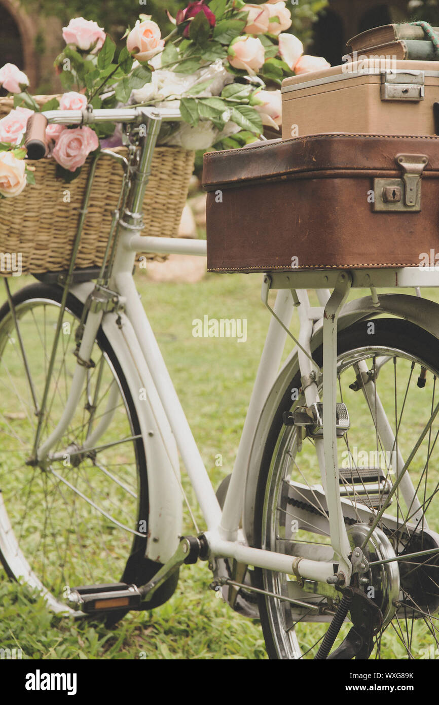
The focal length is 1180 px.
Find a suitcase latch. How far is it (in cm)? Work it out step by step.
Location: (402, 187)
Edge pixels: (385, 211), (423, 154)
Size in pixels = √((423 - 385)² + (211 - 154)²) = 69 px
True size ≈ 7.6 cm
Distance = focal length × true size / size in pixels = 1180 × 7.6 / 69 = 130.0 cm
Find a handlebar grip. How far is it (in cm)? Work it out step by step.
Location: (36, 136)
Edge pixels: (35, 159), (37, 113)
Size in pixels = √((37 - 35)² + (159 - 113)²) = 46 px
True size ≈ 6.0 cm
Distance = focal length × true size / size in pixels = 1180 × 6.0 / 46 = 153.9 cm
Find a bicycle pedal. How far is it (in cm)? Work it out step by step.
Location: (104, 597)
Edge pixels: (68, 599), (140, 596)
Size in pixels = √((140 - 68)² + (599 - 596)²) = 72 px
True size ≈ 11.2 cm
Distance = focal length × true size / size in pixels = 1180 × 11.2 / 72 = 183.6 cm
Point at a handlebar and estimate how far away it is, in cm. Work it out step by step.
Location: (86, 117)
Edge pixels: (26, 133), (178, 110)
Size in pixels = √((178 - 26)² + (133 - 110)²) = 154 px
True size ≈ 21.7 cm
Distance = focal length × true size / size in pixels = 1180 × 21.7 / 154 = 166.3 cm
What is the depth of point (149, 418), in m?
1.827
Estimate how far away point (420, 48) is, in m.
1.368
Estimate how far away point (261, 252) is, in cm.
140.3
